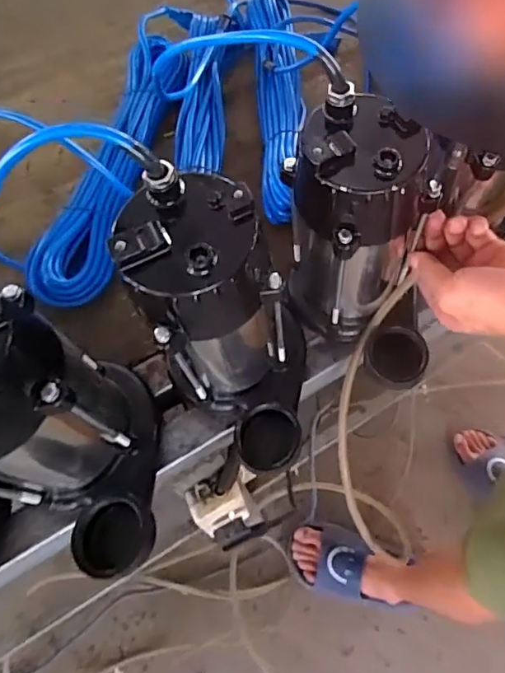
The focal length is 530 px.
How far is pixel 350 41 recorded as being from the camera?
64.3 centimetres

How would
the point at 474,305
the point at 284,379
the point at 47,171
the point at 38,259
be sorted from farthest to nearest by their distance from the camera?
the point at 47,171
the point at 38,259
the point at 284,379
the point at 474,305

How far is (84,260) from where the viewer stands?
0.544 metres

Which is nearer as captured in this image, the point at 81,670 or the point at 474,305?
the point at 474,305

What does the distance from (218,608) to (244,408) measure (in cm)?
88.1

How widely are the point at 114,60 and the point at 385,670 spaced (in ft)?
3.960

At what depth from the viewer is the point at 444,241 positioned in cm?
40.7

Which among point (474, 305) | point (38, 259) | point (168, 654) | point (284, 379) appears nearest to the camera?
point (474, 305)

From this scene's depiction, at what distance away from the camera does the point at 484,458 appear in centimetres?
119.1

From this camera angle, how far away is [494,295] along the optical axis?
1.158 ft

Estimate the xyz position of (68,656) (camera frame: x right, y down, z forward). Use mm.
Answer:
(-335, 578, 1246)

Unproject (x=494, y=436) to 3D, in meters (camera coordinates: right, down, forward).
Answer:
(0.579, 0.216, 1.269)

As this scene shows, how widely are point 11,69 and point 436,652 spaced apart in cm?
128.9

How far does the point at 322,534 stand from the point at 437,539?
0.850 feet

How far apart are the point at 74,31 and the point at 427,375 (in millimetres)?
999

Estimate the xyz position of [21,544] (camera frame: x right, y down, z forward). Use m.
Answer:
(-0.179, 0.153, 0.504)

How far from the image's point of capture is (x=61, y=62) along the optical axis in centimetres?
69.5

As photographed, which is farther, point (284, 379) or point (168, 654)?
point (168, 654)

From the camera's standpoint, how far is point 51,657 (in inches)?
49.50

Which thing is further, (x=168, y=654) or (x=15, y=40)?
(x=168, y=654)

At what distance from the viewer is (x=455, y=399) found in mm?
1274

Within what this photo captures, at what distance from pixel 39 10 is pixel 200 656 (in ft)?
3.867

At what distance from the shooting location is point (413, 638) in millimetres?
1191
